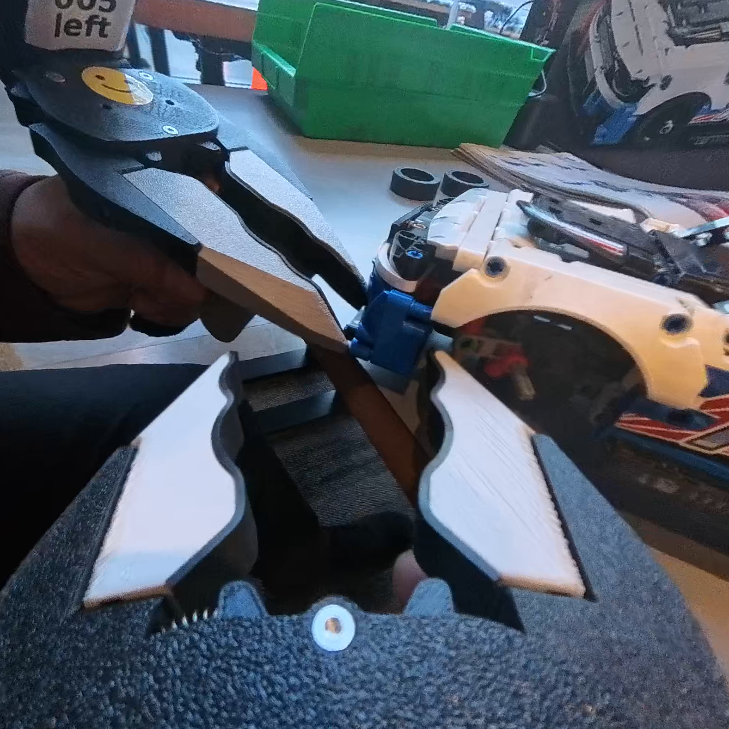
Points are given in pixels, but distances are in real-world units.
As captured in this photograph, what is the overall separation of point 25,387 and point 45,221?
0.168m

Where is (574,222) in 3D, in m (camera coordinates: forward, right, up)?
(0.139, 0.072, 0.049)

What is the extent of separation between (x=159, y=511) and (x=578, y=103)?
693 mm

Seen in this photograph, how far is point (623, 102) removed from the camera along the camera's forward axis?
1.665 ft

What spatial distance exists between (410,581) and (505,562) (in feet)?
0.380

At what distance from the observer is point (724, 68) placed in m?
0.430

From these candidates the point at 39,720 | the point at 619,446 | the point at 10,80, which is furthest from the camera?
the point at 10,80

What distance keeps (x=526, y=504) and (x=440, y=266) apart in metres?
0.079

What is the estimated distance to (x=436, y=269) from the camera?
127 millimetres

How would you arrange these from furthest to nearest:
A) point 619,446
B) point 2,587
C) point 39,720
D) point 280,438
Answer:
point 280,438 > point 2,587 > point 619,446 > point 39,720

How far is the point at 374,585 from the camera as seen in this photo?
2.245 feet

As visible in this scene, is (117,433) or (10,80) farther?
(117,433)

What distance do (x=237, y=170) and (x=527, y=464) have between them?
16.5cm

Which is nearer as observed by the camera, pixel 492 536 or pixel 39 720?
pixel 39 720

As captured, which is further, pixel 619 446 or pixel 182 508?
pixel 619 446

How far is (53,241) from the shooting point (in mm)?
165

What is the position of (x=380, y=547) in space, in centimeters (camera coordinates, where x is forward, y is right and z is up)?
(68.0, 2.9, -34.3)

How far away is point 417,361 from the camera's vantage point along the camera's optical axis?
0.468 ft

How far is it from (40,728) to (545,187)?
46.4cm

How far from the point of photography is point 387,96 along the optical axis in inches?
16.37

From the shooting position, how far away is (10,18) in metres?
0.132

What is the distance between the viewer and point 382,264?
13.3 cm

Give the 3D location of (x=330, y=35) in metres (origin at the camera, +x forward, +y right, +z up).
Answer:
(0.356, -0.032, 0.295)
